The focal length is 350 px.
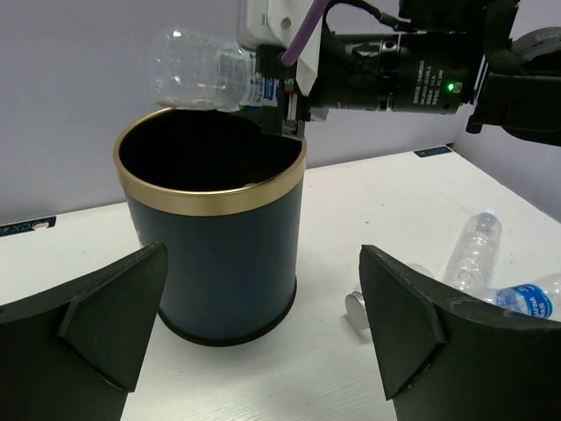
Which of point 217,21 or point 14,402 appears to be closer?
point 14,402

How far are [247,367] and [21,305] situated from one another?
0.427m

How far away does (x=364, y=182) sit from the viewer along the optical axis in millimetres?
805

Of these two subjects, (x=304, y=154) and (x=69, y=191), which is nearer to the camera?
(x=304, y=154)

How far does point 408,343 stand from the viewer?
94 mm

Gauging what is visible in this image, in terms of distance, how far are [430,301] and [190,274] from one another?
1.123ft

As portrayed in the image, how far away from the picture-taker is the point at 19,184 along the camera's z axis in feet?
2.072

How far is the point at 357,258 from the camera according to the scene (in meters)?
0.624

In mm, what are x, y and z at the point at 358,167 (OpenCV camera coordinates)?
(211, -114, 856)

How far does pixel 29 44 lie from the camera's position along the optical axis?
51.1cm

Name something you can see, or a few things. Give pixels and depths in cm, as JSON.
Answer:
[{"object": "silver cap", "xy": [357, 308], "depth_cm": 48.6}]

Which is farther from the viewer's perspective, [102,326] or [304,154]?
[304,154]

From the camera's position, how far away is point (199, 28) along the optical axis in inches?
22.74

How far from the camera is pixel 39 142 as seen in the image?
1.966ft

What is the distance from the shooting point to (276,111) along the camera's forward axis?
0.818 ft

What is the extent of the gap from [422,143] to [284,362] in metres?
0.731

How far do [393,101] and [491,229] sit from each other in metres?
0.550

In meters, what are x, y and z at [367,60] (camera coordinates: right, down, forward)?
(0.067, -0.109, 0.245)
